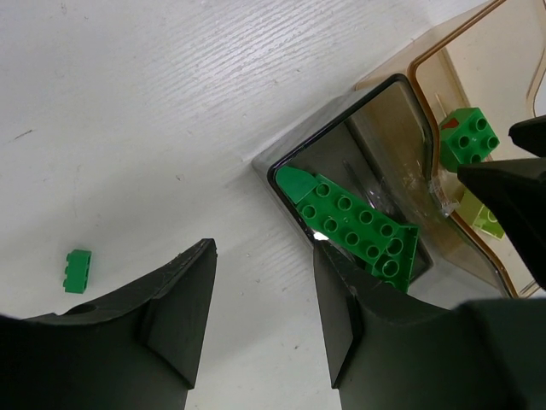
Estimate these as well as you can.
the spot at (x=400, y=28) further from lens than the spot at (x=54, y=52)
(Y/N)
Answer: Y
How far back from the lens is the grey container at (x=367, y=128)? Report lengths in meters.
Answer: approx. 0.220 m
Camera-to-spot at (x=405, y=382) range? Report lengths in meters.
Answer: approx. 0.052 m
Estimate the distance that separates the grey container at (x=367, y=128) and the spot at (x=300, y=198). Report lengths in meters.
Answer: approx. 0.069 m
